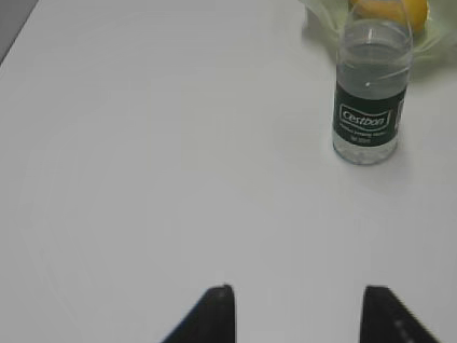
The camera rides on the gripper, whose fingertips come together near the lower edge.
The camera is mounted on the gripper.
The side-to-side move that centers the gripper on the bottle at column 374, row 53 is 0.062 m right.
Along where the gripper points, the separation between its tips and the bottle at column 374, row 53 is 0.301 m.
